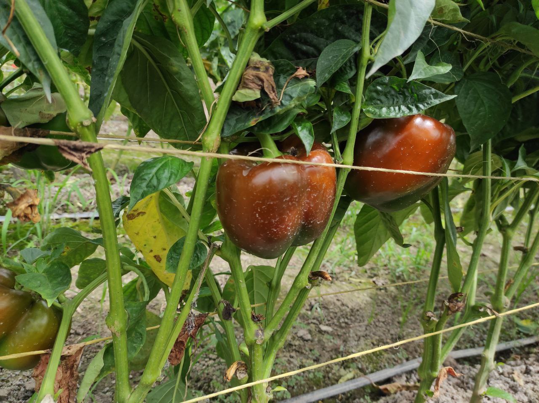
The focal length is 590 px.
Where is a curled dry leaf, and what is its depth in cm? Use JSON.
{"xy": [184, 337], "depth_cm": 46.3}
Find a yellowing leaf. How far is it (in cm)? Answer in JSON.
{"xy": [155, 234], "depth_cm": 53.4}
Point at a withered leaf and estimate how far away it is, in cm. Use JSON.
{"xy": [257, 80], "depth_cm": 40.1}
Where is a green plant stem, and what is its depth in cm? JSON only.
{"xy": [476, 253], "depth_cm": 59.1}
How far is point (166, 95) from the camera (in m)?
0.473
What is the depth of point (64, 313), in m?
0.461
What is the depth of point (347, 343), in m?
0.815
